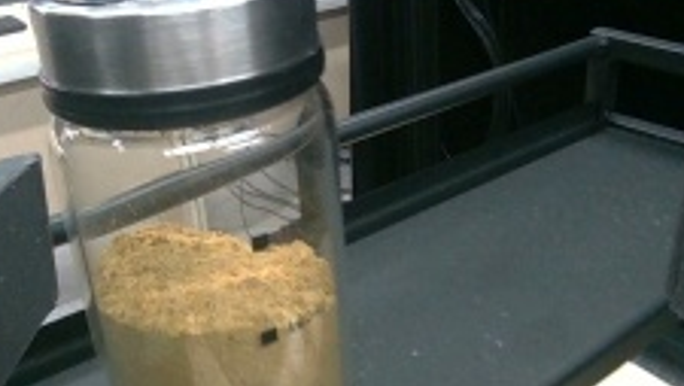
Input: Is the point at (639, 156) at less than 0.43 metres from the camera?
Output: yes
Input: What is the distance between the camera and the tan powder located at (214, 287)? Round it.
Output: 0.12 metres
